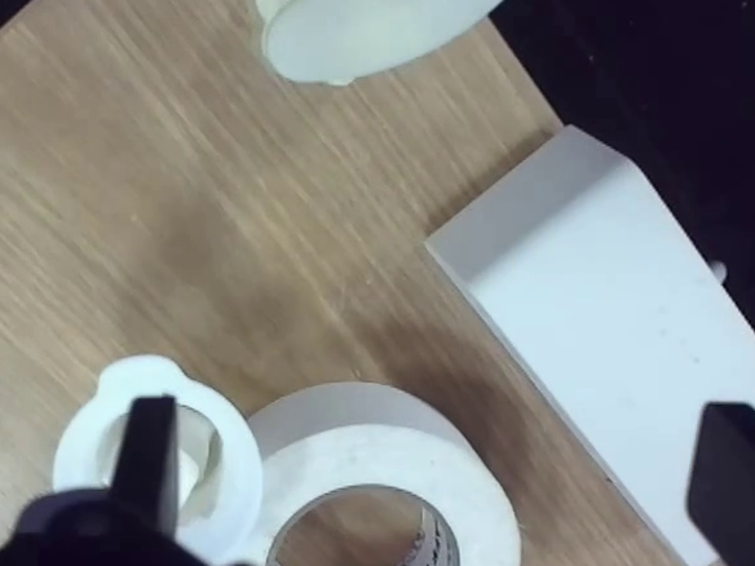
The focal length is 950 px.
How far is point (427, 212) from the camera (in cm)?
40.2
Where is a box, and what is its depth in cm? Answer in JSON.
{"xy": [600, 315], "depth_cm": 35.8}
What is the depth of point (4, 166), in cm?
38.1
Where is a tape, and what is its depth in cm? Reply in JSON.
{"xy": [488, 547], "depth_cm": 39.5}
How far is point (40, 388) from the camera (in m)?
0.410
